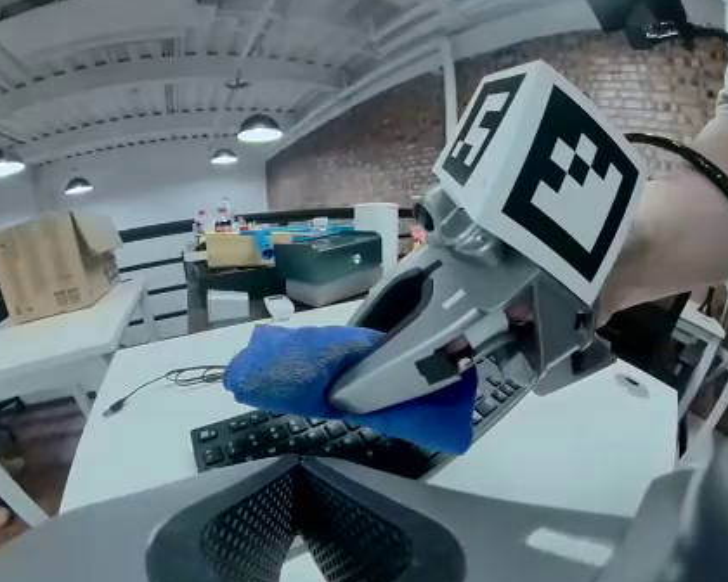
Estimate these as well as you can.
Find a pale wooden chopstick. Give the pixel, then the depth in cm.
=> Not in the image
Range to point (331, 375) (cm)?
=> 14.1
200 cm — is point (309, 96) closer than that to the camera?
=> No
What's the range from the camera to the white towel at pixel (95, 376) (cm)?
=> No white towel visible
